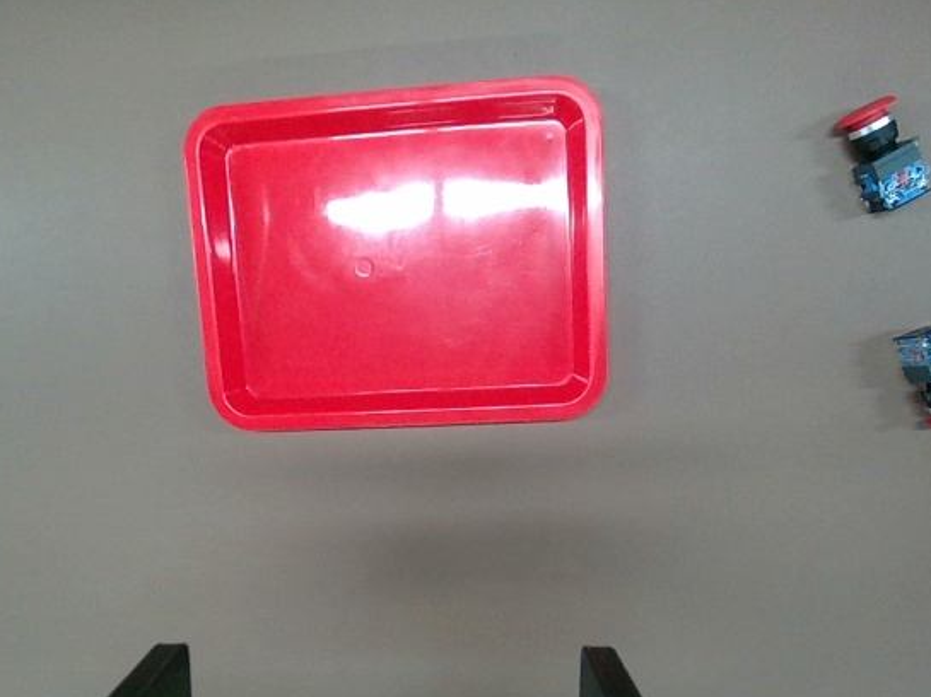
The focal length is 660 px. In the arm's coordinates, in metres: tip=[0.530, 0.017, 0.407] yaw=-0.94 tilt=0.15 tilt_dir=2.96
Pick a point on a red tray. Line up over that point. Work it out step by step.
Red tray: at (398, 241)
Spot straight below the gripper: (468, 393)
Offset right in the picture ≈ -0.058 m
Offset up in the picture ≈ 0.125 m
Picture right, in the arm's axes = (cos(yaw), sin(yaw)) = (cos(-0.94), sin(-0.94)) = (0.590, -0.808)
Picture up, in the arm's axes = (-sin(yaw), cos(yaw)) = (0.808, 0.590)
Move = offset right * picture right + offset up * picture up = -0.058 * (0.590, -0.808) + 0.125 * (0.808, 0.590) = (0.067, 0.121) m
New position = tip + move = (0.530, 0.017) + (0.067, 0.121) = (0.597, 0.138) m
Distance to move = sqrt(0.067^2 + 0.121^2) = 0.138 m
Lined up before the move (within 0.02 m)? 0.138 >= 0.02, so no
